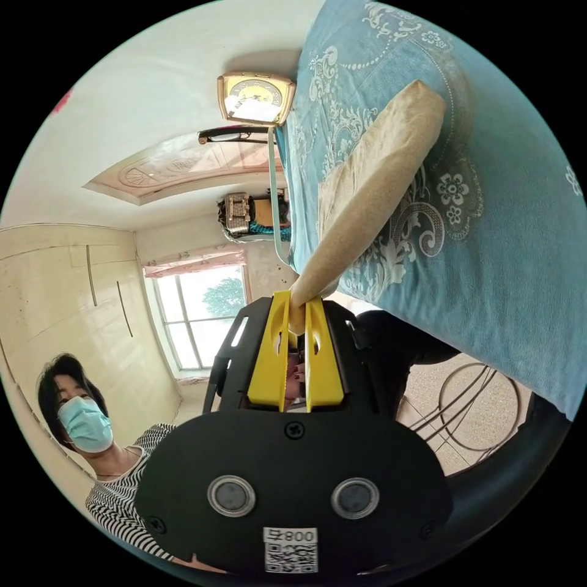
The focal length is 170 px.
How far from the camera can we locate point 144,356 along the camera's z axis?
2.340 m

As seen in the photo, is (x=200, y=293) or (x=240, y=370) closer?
(x=240, y=370)

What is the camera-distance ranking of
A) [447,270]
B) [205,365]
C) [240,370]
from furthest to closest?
[205,365] > [447,270] > [240,370]

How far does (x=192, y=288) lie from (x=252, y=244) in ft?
4.610

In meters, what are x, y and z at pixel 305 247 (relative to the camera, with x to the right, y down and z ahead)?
(0.043, -0.193, 0.616)

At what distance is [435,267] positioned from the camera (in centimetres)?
14.0

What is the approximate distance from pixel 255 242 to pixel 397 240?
265.4cm

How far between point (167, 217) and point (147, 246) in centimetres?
80.4

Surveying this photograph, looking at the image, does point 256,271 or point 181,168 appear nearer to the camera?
point 181,168

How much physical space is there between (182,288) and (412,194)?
3479 millimetres

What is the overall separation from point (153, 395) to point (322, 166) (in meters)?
3.896

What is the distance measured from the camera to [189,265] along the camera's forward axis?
8.403 feet

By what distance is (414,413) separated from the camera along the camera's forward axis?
0.640 m

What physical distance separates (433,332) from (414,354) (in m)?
0.116

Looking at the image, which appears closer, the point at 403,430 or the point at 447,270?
the point at 403,430

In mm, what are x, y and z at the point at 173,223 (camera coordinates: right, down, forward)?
(-2022, -1290, 2315)

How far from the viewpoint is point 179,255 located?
248.8cm

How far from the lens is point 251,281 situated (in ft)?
9.194

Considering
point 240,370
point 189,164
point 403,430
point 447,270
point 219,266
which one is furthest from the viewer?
point 219,266

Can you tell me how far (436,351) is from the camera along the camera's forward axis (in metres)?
0.247

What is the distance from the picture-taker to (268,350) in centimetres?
7.8

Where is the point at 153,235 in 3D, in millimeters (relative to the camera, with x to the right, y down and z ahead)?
(-2487, -1147, 2303)

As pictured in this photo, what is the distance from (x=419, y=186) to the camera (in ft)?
0.441
